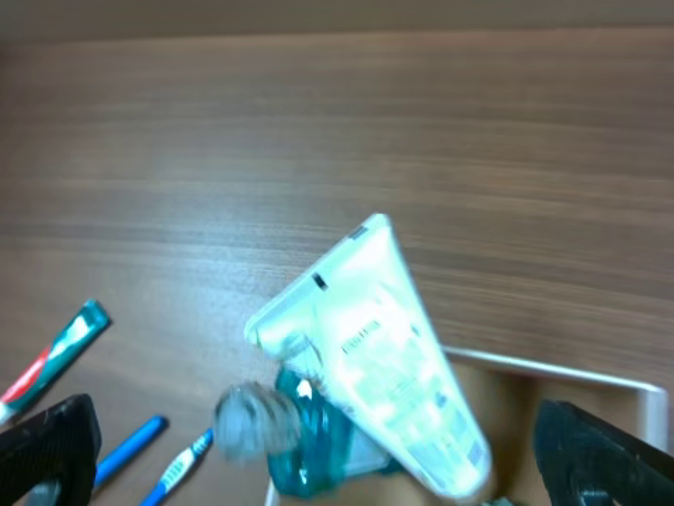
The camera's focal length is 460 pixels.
1. In which direction and by how much should the end effector translate sideways to align with the teal toothpaste tube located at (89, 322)?
A: left by 23.1 centimetres B: right by 23.1 centimetres
A
2. Up or down, and how much, to bring the fingers in line with the blue-and-white toothbrush in the wrist camera picture?
A: up by 23.8 centimetres B: down by 23.8 centimetres
B
3. What is the remaining forward travel for the fingers to reach the blue-and-white toothbrush?
A: 34.2 centimetres B: 10.7 centimetres C: 19.2 centimetres D: 6.0 centimetres
C
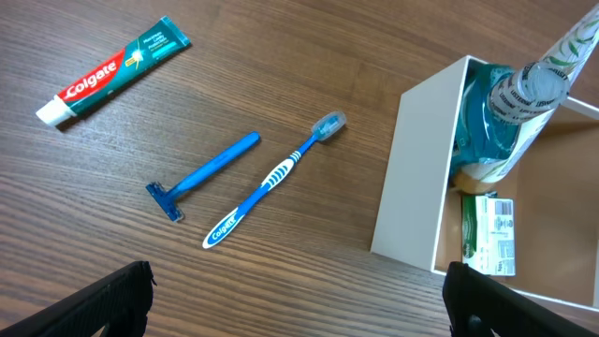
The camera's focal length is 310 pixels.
4. In which direction and by how much should the end effector translate sideways to align with the blue-and-white toothbrush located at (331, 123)?
A: left by 3.3 centimetres B: right by 3.3 centimetres
B
5. Up or down, and how much, to bring the fingers in line with the teal toothpaste tube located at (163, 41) in the wrist camera picture?
A: up by 5.5 centimetres B: down by 5.5 centimetres
A
6. What is the remaining forward travel for the fingers to reach the teal toothpaste tube?
A: 5.3 centimetres B: 24.0 centimetres C: 11.3 centimetres
B
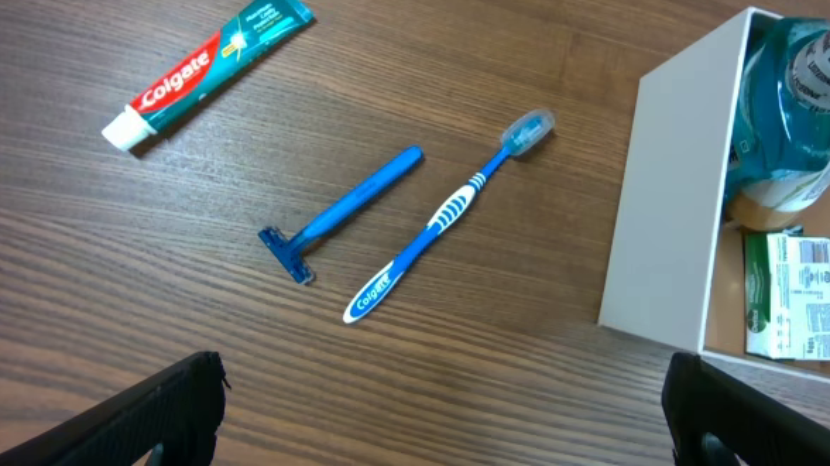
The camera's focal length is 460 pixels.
7. In which direction and by how much should the end effector translate sideways to align with the teal mouthwash bottle?
A: left by 15.5 centimetres B: right by 15.5 centimetres
B
8. Up or down, and how much, to bring the fingers in line with the teal mouthwash bottle in the wrist camera picture?
A: up by 4.5 centimetres B: down by 4.5 centimetres
A
9. What is the remaining forward travel for the fingers to reach the teal toothpaste tube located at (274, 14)?
A: 11.7 centimetres B: 52.3 centimetres C: 5.5 centimetres D: 24.7 centimetres
D
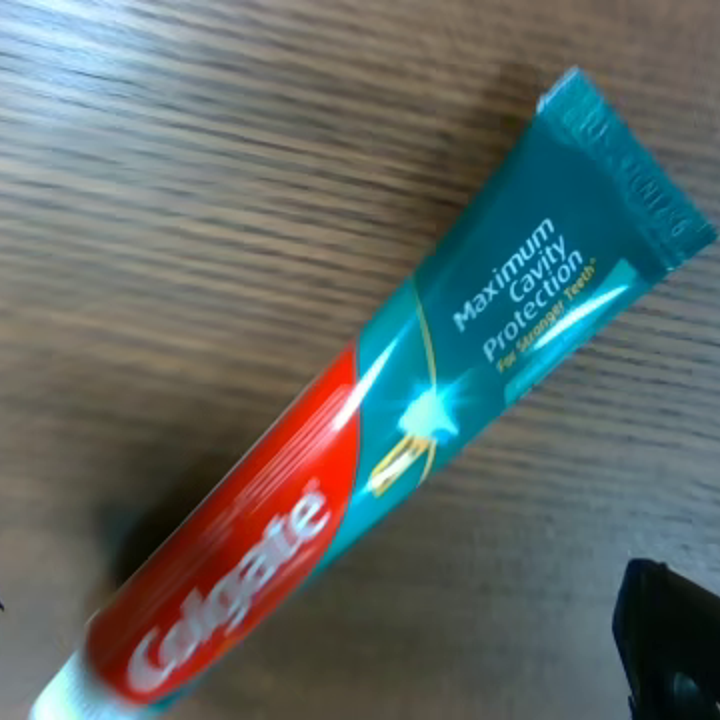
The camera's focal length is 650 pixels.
10. In which direction and by how much should the end effector translate sideways to align with the teal toothpaste tube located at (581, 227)?
A: right by 4.0 centimetres B: left by 4.0 centimetres
A
11. Up or down, and how much, to bring the fingers in line with the teal toothpaste tube in the wrist camera picture?
A: up by 4.9 centimetres B: down by 4.9 centimetres
A
12. What is the remaining forward travel for the fingers to reach the teal toothpaste tube?
2.2 centimetres
